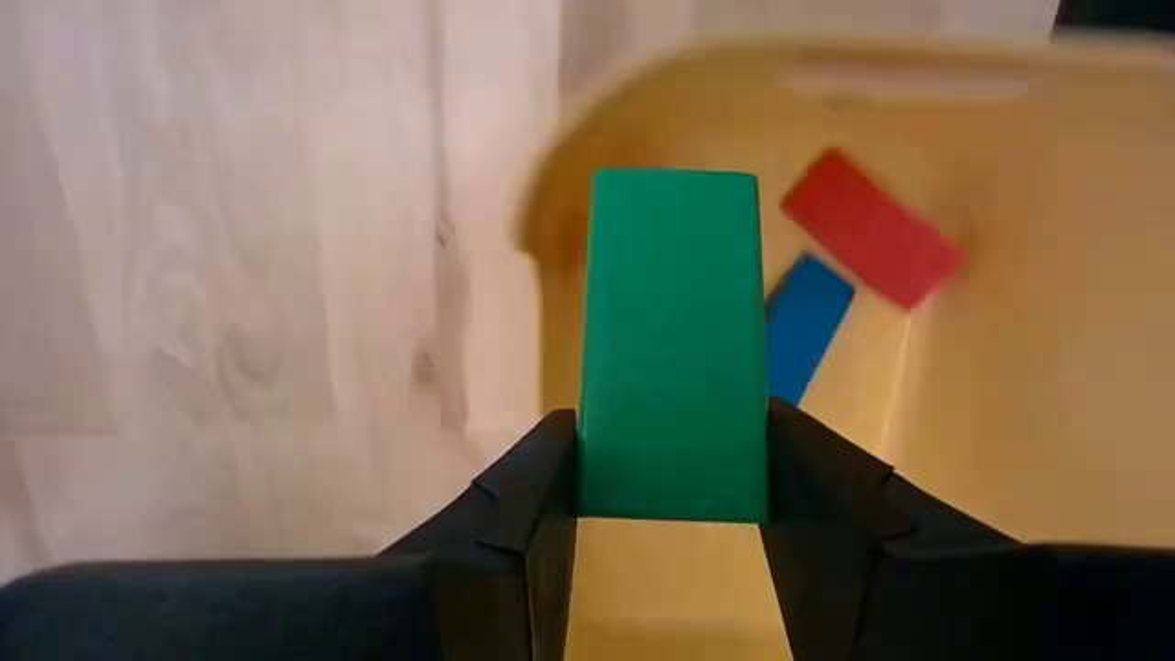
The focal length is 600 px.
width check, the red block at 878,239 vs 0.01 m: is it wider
Yes.

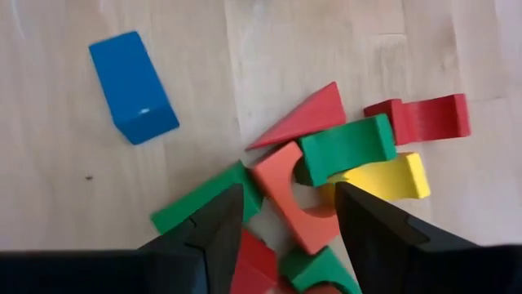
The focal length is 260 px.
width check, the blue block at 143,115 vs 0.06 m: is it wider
No.

